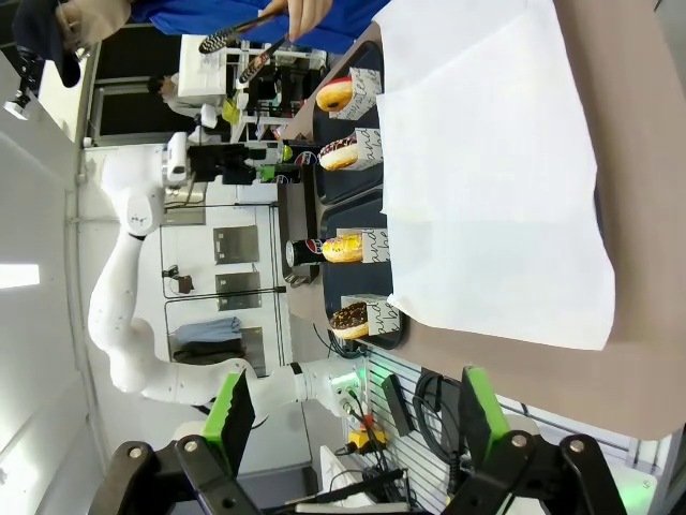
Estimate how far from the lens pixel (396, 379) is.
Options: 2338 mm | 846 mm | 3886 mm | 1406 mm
846 mm
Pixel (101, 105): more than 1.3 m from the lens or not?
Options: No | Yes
Yes
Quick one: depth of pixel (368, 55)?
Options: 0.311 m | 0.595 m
0.595 m
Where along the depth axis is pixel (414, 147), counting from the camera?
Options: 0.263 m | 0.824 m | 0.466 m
0.466 m
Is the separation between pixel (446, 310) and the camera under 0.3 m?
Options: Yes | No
No
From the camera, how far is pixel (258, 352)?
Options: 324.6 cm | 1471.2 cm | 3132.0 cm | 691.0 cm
324.6 cm
